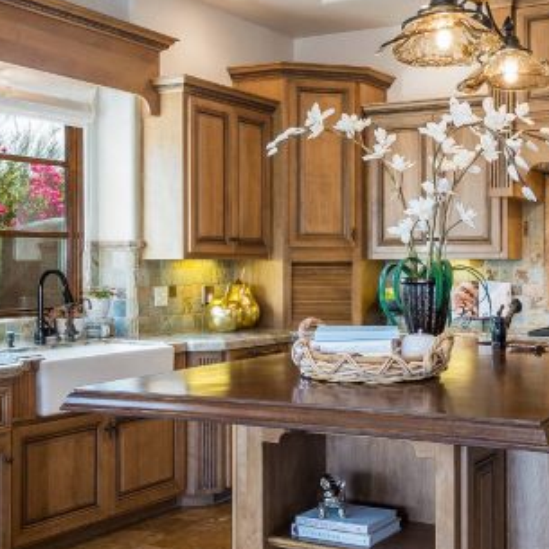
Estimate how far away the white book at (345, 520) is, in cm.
252.9
